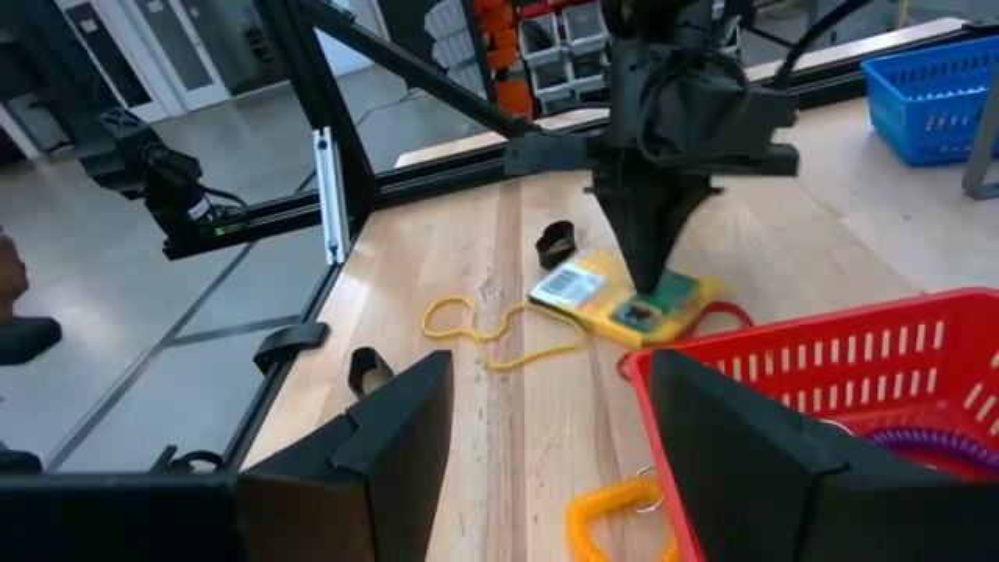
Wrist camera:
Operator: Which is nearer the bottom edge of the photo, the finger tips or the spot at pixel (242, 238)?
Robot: the finger tips
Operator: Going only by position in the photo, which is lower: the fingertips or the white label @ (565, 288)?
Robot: the fingertips
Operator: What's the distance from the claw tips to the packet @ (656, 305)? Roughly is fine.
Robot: around 245 mm
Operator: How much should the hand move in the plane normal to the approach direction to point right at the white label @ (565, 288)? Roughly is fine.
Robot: right by 37 mm / down by 80 mm
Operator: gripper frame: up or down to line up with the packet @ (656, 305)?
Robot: down
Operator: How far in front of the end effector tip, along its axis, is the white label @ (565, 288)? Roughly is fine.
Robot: around 257 mm
